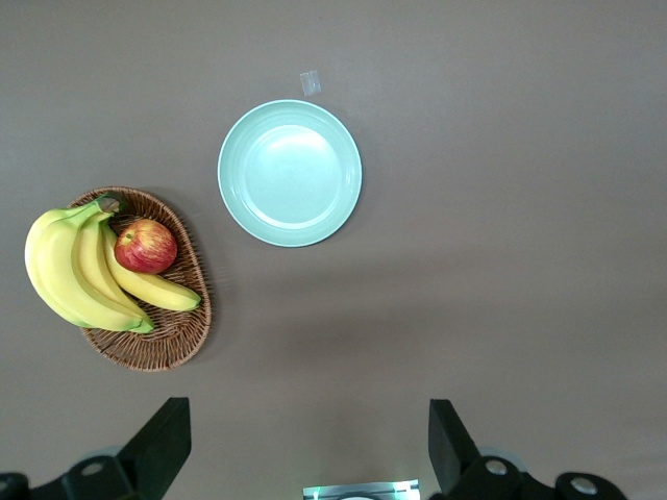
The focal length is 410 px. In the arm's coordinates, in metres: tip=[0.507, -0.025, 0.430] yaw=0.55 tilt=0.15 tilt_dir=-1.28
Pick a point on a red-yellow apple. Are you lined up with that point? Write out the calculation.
Red-yellow apple: at (147, 245)
Where the gripper would land: (340, 230)
Offset right in the picture ≈ -0.249 m
Offset up in the picture ≈ -0.004 m
Picture right, in the arm's axes = (cos(yaw), sin(yaw)) = (cos(0.55), sin(0.55)) = (0.853, 0.523)
Picture up, in the arm's axes = (-sin(yaw), cos(yaw)) = (-0.523, 0.853)
Move = offset right · picture right + offset up · picture up = -0.249 · (0.853, 0.523) + (-0.004) · (-0.523, 0.853) = (-0.210, -0.134) m
Target = tip + move = (0.507, -0.025) + (-0.210, -0.134) = (0.297, -0.159) m
Distance to move = √((-0.210)² + (-0.134)²) = 0.249 m
Lined up (within 0.02 m)? 0.249 ≥ 0.02, so no
